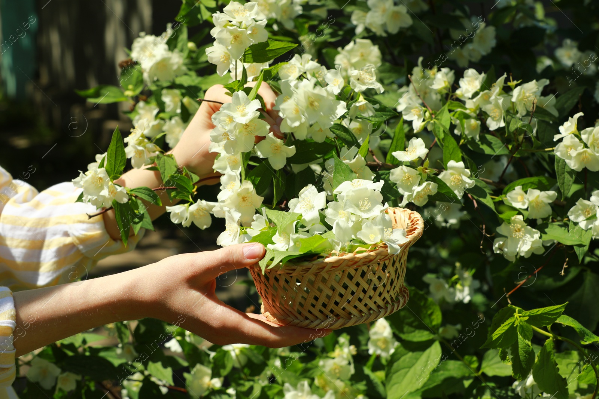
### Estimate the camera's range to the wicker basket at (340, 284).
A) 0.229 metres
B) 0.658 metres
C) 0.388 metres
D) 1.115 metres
B

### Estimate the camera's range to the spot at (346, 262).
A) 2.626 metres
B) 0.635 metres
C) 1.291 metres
B

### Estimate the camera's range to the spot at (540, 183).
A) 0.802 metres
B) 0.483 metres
A

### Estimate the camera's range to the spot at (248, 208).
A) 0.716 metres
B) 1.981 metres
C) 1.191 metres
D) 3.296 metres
A

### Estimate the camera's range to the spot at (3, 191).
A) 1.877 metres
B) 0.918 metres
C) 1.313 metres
B

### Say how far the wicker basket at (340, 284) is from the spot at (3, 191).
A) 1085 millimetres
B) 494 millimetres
B

